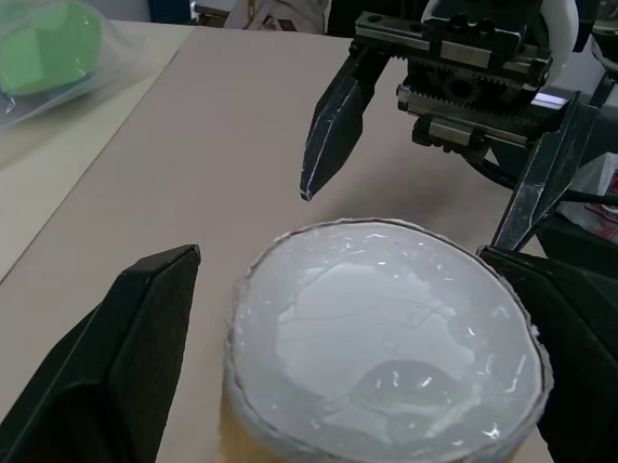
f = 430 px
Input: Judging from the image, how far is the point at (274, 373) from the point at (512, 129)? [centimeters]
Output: Best guess: 14.6cm.
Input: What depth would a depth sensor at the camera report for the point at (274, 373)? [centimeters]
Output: 6.4cm or so.
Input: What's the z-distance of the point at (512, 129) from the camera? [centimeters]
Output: Approximately 16.6cm.
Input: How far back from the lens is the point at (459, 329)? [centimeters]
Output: 6.9cm or so.
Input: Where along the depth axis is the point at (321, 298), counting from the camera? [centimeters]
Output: I'd estimate 7.4cm.
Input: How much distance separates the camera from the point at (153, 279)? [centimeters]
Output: Roughly 7.5cm.
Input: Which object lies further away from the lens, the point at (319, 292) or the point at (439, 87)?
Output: I think the point at (439, 87).
